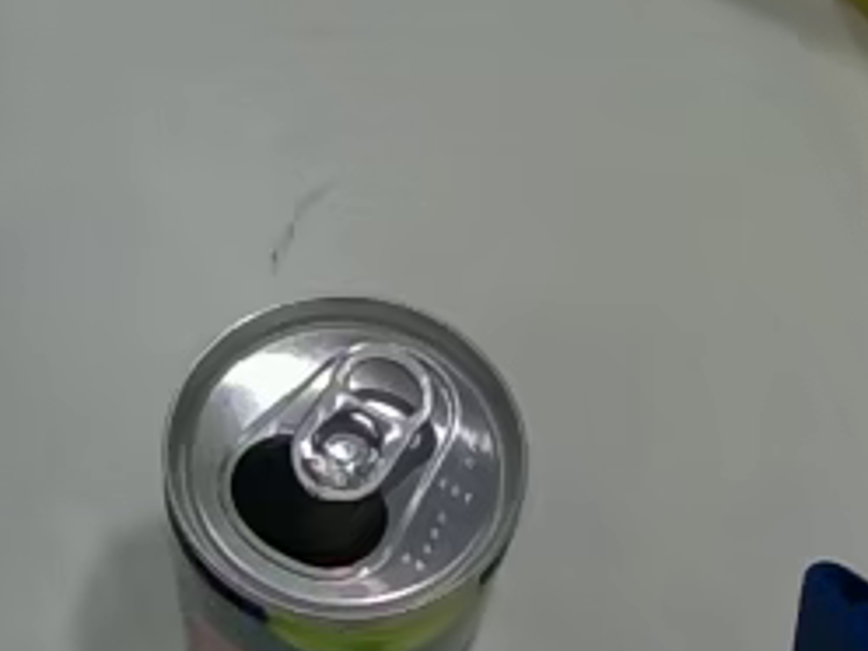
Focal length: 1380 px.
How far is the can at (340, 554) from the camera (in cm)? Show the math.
Real size ~ 4.4 cm
Edge pixels: (180, 554), (502, 554)
Size in the image = 502 - 180 = 322 px
Depth = focal length * real size / size in the image = 1380 * 4.4 / 322 = 18.9 cm
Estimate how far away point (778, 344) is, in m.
0.33
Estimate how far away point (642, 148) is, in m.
0.36
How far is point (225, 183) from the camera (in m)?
0.35
